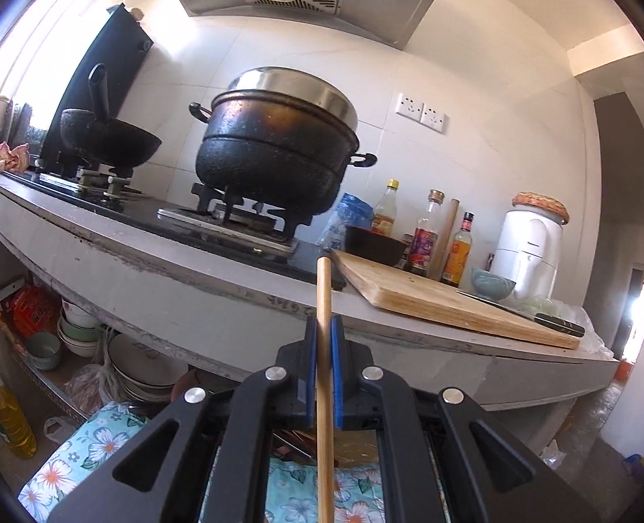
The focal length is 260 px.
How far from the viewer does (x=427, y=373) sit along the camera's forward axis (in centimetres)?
19.2

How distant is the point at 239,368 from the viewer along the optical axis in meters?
0.179

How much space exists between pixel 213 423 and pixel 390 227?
67.0cm

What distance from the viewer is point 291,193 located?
0.365 meters

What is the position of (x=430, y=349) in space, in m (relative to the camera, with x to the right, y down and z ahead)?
(0.088, 0.072, 0.189)

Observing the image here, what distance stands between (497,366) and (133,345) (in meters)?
0.684

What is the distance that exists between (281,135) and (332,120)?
3.26 inches

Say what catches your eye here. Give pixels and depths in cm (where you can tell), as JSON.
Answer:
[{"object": "wooden chopstick", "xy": [324, 372], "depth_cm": 10.3}, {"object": "black pot", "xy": [277, 148], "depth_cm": 32.7}, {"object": "cutting board", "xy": [450, 300]}, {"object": "white appliance", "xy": [530, 249], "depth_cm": 52.0}, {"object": "wok", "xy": [109, 136]}]

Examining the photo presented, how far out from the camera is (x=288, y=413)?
2.57 inches

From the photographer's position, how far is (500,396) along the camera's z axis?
8.10 inches

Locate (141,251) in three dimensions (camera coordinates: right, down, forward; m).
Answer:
(-0.139, -0.008, 0.164)

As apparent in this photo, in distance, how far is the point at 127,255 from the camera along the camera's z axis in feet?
0.535

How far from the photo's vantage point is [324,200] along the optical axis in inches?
16.13

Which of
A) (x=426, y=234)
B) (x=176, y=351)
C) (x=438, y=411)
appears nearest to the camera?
(x=438, y=411)

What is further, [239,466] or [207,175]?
[207,175]

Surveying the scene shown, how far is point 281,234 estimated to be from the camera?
0.440 m

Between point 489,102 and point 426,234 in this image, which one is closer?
point 426,234

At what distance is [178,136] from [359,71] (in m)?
0.629
